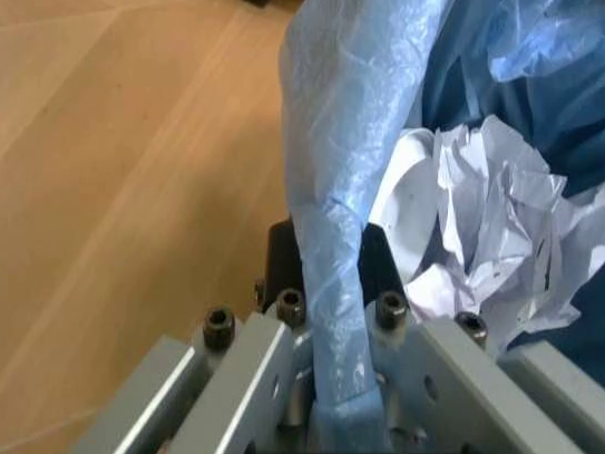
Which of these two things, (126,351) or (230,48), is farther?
(230,48)

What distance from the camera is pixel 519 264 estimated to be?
0.610 ft

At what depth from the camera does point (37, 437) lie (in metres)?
0.329

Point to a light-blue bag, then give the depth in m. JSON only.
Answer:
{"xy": [350, 112], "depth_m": 0.103}

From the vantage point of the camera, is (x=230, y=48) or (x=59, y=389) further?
(x=230, y=48)

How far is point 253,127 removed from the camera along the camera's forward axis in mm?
472

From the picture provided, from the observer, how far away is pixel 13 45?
1.457 feet

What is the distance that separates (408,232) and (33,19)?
1.778ft

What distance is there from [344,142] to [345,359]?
0.044 m

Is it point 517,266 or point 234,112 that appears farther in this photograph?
point 234,112

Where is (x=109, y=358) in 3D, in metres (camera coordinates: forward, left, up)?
(0.360, 0.197, -0.100)

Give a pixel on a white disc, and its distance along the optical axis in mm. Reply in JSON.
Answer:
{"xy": [409, 195], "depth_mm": 183}

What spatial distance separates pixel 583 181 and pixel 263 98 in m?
0.379

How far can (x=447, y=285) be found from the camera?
185 millimetres

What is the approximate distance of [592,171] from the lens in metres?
0.185

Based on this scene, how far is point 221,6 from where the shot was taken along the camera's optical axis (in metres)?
0.525

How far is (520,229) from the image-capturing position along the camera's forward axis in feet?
0.605

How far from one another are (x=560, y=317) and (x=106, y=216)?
418 millimetres

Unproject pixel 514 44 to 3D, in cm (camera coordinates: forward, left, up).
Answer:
(16.9, -9.9, 6.4)
